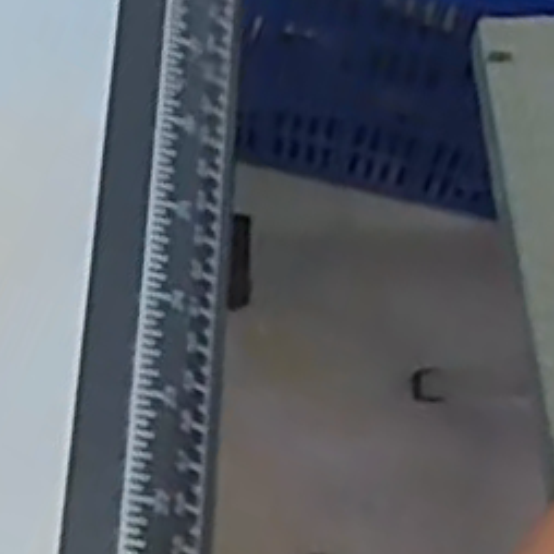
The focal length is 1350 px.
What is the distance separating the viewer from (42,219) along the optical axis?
1.138ft

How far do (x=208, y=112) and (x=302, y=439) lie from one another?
0.695 metres

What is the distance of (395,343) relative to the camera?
1.092 m

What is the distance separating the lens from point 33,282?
340 mm

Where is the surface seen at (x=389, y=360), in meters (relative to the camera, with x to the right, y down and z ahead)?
(0.089, 0.066, 1.088)

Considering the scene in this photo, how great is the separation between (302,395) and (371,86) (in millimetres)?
249

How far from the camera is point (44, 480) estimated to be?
0.318 meters

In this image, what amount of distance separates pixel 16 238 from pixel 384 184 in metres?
0.795

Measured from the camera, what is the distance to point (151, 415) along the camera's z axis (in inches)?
12.91

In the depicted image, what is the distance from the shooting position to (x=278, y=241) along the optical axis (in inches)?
42.78

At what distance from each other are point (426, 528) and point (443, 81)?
33.8 centimetres

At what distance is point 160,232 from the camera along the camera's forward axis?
34.7 centimetres

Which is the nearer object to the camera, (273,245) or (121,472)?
(121,472)

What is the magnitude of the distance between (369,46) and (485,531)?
37.9 cm

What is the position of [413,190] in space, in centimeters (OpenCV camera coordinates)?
(11.3, -7.1, 111.9)

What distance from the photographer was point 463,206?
3.649 feet

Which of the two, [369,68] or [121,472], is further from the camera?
[369,68]

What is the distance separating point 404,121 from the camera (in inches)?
39.93

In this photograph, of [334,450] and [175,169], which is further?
[334,450]

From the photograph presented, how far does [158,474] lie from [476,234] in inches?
32.25

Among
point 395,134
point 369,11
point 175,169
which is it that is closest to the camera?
point 175,169

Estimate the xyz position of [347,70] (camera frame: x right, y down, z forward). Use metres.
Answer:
(0.051, -0.149, 0.969)

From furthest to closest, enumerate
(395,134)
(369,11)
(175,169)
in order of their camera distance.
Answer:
(395,134) > (369,11) > (175,169)
